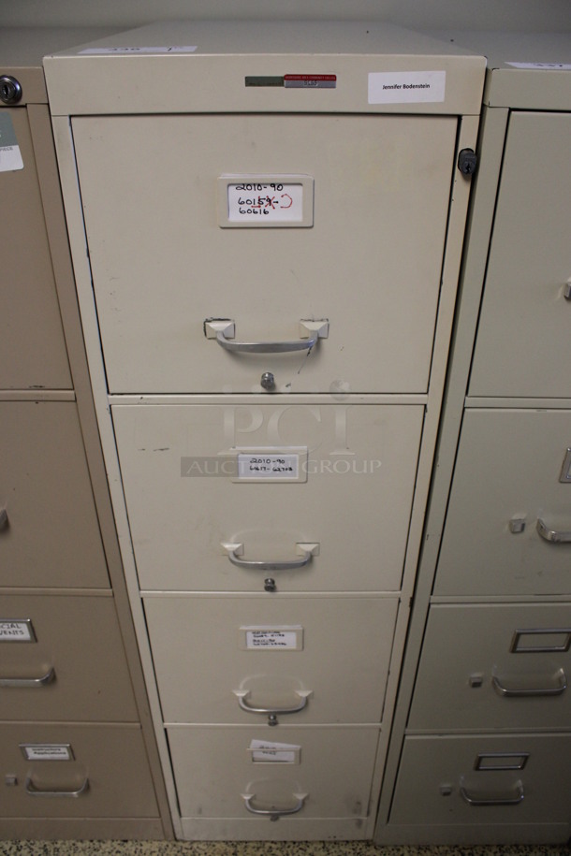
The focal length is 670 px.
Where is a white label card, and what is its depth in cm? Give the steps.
Location: (139, 50)
Endpoints: (80, 51), (196, 49)
Size in pixels = sqrt((196 - 80)^2 + (51 - 49)^2) = 116 px
True size: about 10.4 cm
Distance = focal length * true size / size in pixels = 670 * 10.4 / 116 = 60.1 cm
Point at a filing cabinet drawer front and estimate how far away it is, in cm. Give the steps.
Location: (266, 266)
Endpoints: (89, 246), (443, 252)
Size in pixels = sqrt((443 - 89)^2 + (252 - 246)^2) = 354 px
True size: about 33.9 cm
Distance = focal length * true size / size in pixels = 670 * 33.9 / 354 = 64.2 cm
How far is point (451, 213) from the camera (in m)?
0.628
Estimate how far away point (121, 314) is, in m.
0.668
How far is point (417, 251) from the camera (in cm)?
64.1
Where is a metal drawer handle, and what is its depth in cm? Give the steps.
Location: (266, 347)
Endpoints: (206, 337), (326, 338)
Size in pixels = sqrt((326 - 206)^2 + (338 - 337)^2) = 120 px
True size: about 11.9 cm
Distance = focal length * true size / size in pixels = 670 * 11.9 / 120 = 66.4 cm
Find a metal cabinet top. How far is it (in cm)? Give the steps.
Location: (265, 69)
Endpoints: (48, 73), (482, 69)
Size in pixels = sqrt((482 - 48)^2 + (73 - 69)^2) = 434 px
True size: about 38.1 cm
Distance = focal length * true size / size in pixels = 670 * 38.1 / 434 = 58.8 cm
